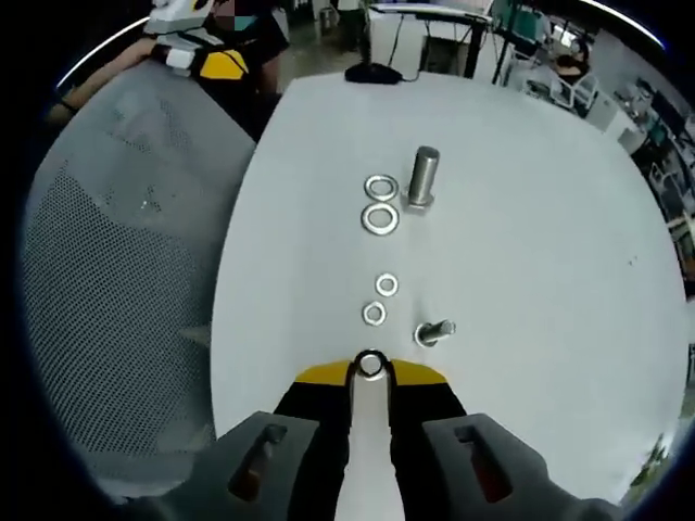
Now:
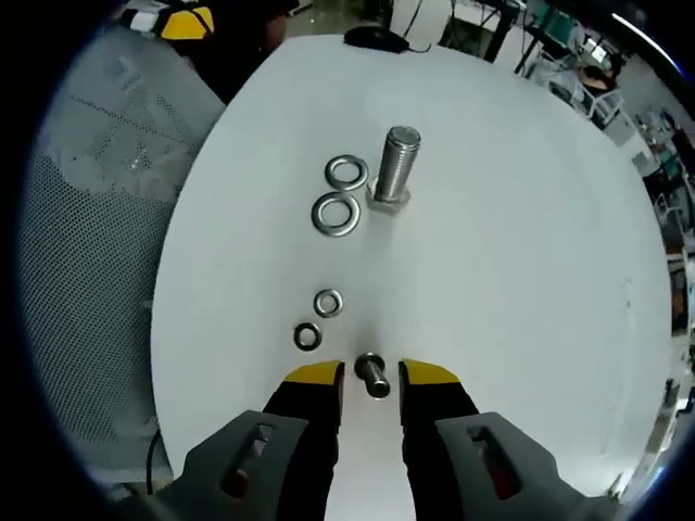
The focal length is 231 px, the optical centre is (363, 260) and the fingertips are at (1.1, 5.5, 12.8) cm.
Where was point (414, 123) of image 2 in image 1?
[431, 143]
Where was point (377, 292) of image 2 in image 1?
[422, 273]
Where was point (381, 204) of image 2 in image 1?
[414, 207]
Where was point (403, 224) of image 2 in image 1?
[434, 219]
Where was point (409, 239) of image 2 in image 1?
[442, 230]
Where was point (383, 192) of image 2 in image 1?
[414, 197]
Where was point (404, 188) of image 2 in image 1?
[429, 193]
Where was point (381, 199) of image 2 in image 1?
[413, 203]
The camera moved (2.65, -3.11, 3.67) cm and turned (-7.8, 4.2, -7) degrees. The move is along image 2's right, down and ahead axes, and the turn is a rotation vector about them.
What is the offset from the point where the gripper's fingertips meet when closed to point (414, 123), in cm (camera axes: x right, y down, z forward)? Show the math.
Match in image 1: (431, 143)
Lens distortion: too large to triangulate
Depth ≈ 20.4 cm
Right of the camera ≈ 5.3 cm
Down from the camera ≈ -14.2 cm
Offset = (right, down, depth) - fingertips = (5.3, -14.2, 20.4) - (1.1, 5.5, 12.8) = (4.2, -19.7, 7.6) cm
Is that point where the fingertips would close? no
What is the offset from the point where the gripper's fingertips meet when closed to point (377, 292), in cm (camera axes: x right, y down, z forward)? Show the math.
Match in image 1: (422, 273)
Lens distortion: small
Corrected for the turn = (422, 273) rotated by (7.8, -4.2, 7) degrees = (404, 248)
Disparity in y = 248 - 292 = -44 px
Pixels from centre = 248 - 260 = -12 px
Depth = (focal length · move down - pixels from centre · move ahead) / disparity = (231 · (-3.11) - (-12) · 3.67) / (-44) = (-718.41 - (-44.04)) / (-44) = -674.37 / (-44) = 15.3 cm
Right of the camera = (x - centre x) · depth / focal length = (377 - 363) · 15.3 / 231 = 0.9 cm
Down from the camera = (y - centre y) · depth / focal length = (292 - 260) · 15.3 / 231 = 2.1 cm
Offset = (right, down, depth) - fingertips = (0.9, 2.1, 15.3) - (1.1, 5.5, 12.8) = (-0.2, -3.4, 2.5) cm
Is that point where the fingertips would close? no
